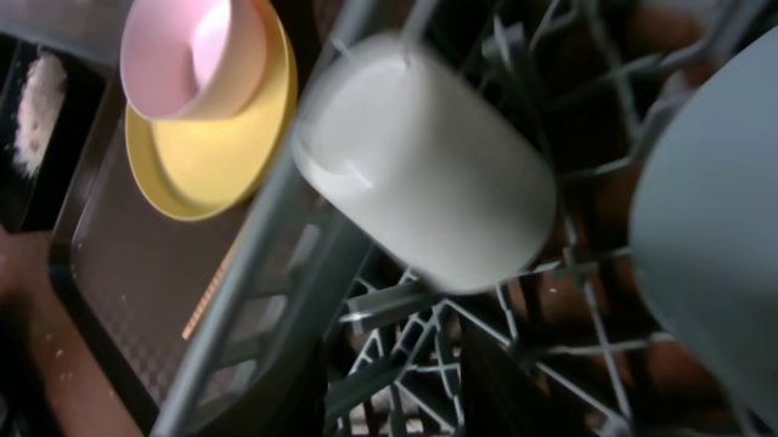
- How wide must the gripper open to fit around the small white cup near (415, 157)?
1. 3.0 cm 2. 5.7 cm
- 2
- Length of the small white cup near (415, 157) (longest side)?
1. 23.1 cm 2. 15.1 cm 3. 9.9 cm
- 3
